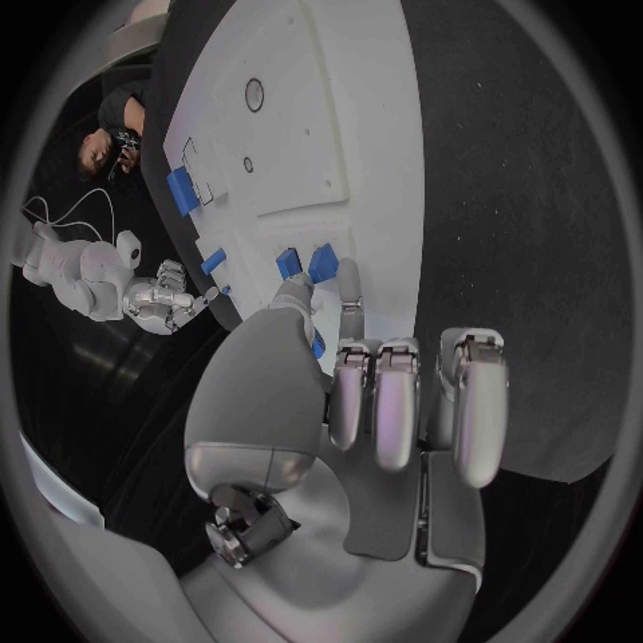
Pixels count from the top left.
From the lens, the surface at (256,229) is about 19 cm away.
The block seen at (322,261) appears at a camera distance of 14 cm.
The surface at (166,348) is at a depth of 91 cm.
The block seen at (322,261) lies at a distance from the surface at (394,319) of about 8 cm.
Out of the surface at (323,193) and the surface at (328,308), closest to the camera is the surface at (323,193).
The surface at (209,228) sits 25 cm from the camera.
Of the surface at (394,319) and the surface at (306,148), the one with the larger depth is the surface at (394,319).
